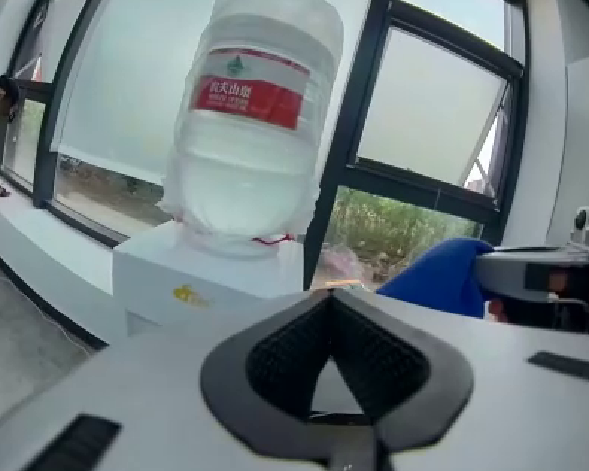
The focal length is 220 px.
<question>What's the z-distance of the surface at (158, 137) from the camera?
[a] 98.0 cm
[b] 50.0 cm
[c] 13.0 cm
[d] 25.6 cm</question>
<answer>a</answer>
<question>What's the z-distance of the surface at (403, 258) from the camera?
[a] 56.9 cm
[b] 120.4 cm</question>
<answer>b</answer>
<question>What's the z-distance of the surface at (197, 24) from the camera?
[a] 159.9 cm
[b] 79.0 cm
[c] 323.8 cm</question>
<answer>b</answer>
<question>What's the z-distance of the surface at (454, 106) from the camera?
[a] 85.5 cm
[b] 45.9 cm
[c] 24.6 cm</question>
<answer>a</answer>
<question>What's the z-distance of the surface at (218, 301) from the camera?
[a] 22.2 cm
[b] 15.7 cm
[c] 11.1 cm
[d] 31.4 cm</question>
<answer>d</answer>
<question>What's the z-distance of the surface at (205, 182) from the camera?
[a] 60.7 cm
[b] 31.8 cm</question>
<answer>b</answer>
